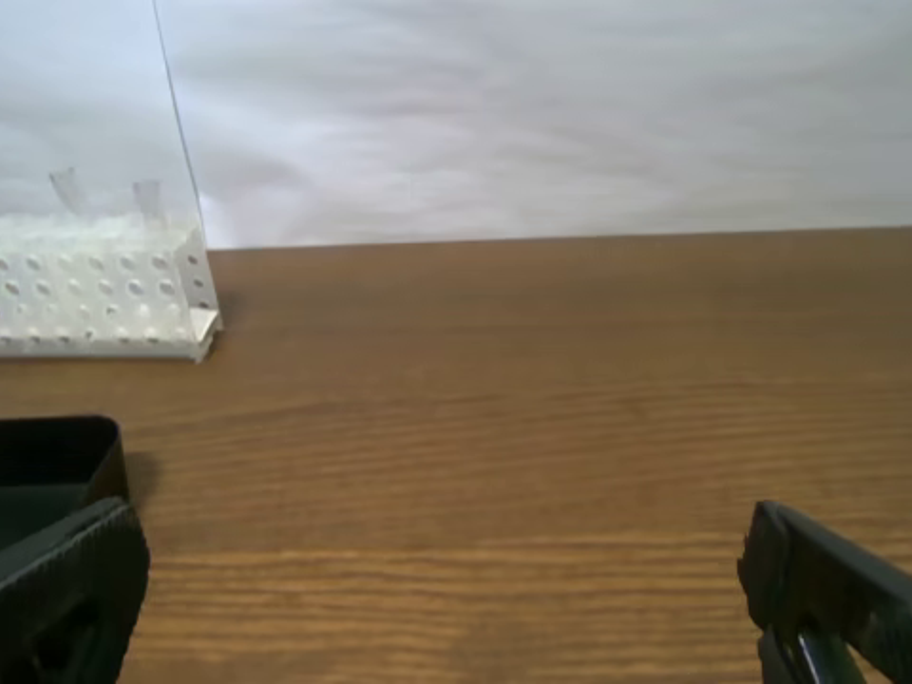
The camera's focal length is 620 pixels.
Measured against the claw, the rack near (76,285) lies left.
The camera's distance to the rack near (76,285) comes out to 42.9 cm.
